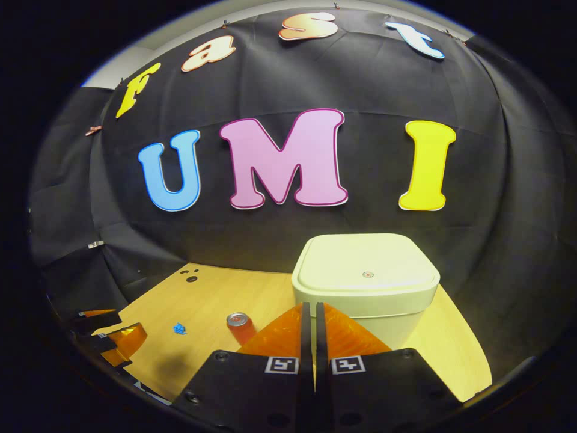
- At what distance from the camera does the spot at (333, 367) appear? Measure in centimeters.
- 5.6 cm
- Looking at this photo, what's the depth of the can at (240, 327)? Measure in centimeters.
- 34.1 cm
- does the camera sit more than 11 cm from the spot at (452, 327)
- yes
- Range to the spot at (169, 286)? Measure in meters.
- 0.668 m
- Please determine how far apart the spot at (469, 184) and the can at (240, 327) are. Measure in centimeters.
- 77.0 cm
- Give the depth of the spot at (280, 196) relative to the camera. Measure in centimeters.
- 55.4 cm
